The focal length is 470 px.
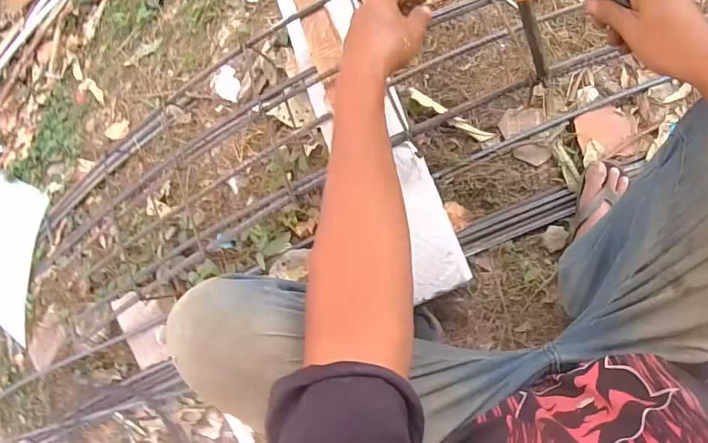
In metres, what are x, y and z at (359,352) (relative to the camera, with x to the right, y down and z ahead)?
(0.002, 0.095, 0.331)

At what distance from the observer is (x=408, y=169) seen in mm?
581

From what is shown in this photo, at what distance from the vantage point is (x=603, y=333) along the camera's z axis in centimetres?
38.7

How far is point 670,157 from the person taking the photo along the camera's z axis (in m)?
0.35

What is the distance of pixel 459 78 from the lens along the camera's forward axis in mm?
764

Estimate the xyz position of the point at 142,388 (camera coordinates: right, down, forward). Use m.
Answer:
(-0.502, 0.346, 0.933)

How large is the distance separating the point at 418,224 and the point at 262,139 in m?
0.43

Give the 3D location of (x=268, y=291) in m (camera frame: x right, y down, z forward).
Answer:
(-0.075, 0.059, 0.399)

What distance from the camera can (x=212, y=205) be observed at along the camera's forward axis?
881 mm

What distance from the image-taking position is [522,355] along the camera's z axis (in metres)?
0.44

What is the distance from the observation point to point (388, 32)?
0.41 metres

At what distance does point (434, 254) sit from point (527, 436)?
306mm

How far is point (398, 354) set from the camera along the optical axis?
346 millimetres

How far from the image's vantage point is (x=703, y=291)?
318mm

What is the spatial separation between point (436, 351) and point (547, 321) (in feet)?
1.14

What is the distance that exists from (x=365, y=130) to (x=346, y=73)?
0.06 m

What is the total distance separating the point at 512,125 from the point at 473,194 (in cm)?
13.8

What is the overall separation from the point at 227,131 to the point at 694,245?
21.19 inches
